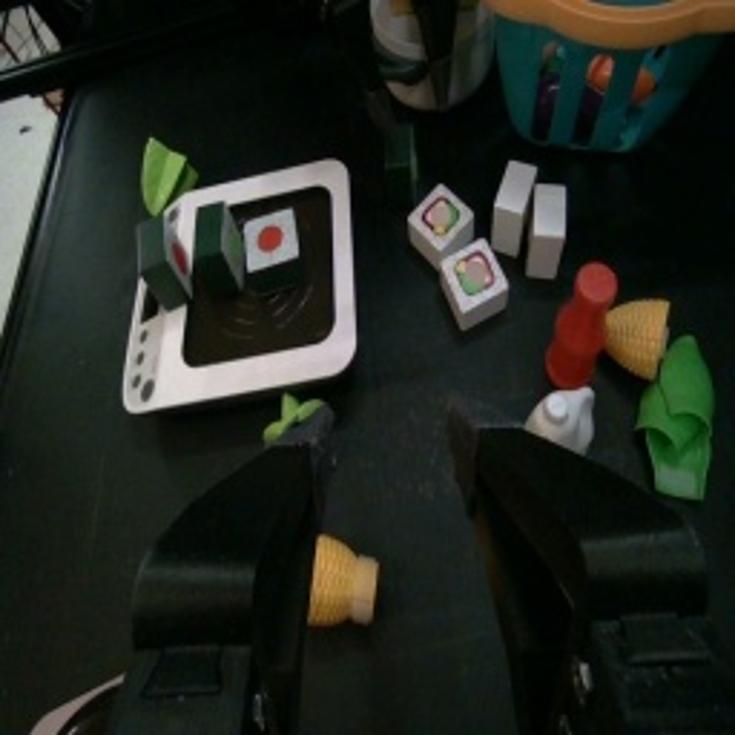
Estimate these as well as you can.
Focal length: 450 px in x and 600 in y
what depth is the spot at pixel 18,558 at
A: 92.5 cm B: 19.3 cm C: 54.8 cm D: 32.5 cm
Answer: D
Range to the spot at pixel 452,343?
A: 21.0 cm B: 55.9 cm C: 34.2 cm
Answer: C
How far from the camera would you say the spot at pixel 21,409 is?
A: 38.0 cm B: 67.0 cm
Answer: A
Does the camera see the spot at pixel 285,122 at a greater distance than the spot at pixel 443,690?
A: Yes B: No
Answer: A
